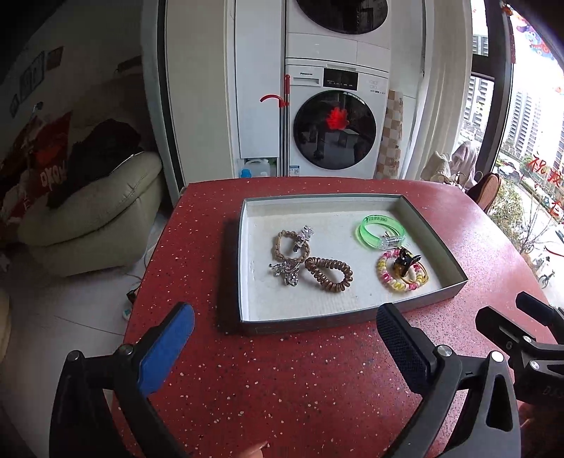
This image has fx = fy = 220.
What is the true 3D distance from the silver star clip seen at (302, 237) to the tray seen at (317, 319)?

13 centimetres

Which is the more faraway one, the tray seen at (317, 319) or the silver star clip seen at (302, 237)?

the silver star clip

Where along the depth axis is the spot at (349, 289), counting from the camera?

25 centimetres

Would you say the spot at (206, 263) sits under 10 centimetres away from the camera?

no

